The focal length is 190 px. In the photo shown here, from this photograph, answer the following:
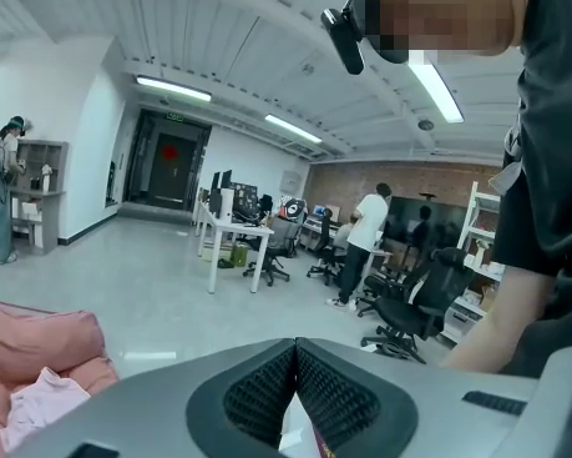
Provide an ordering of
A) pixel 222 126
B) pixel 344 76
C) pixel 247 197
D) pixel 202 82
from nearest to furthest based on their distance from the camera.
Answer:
pixel 247 197
pixel 344 76
pixel 202 82
pixel 222 126

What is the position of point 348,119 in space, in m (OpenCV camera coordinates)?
(1.232, -2.242, 3.481)

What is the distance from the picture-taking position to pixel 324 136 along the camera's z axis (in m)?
4.29

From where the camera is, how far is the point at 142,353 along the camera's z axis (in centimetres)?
93.0

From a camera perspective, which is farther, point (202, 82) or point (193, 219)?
point (193, 219)

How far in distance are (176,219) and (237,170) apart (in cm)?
216.6

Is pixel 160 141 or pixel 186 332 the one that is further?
pixel 160 141

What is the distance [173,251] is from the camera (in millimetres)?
2845

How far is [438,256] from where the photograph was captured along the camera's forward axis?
169.5 centimetres

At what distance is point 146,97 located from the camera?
338.0 centimetres

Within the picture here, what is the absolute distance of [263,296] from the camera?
218.4 cm

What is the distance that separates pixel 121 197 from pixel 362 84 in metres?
5.83

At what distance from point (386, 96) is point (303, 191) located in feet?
13.24

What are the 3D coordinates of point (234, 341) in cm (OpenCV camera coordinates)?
(-41.6, 88.7, 133.0)

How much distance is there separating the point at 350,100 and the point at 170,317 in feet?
12.60

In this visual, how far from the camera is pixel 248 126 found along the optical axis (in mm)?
4702

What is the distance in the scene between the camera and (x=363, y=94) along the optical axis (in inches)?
98.68

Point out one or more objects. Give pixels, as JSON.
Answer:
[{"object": "crumpled pale pink cloth", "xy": [40, 404]}]
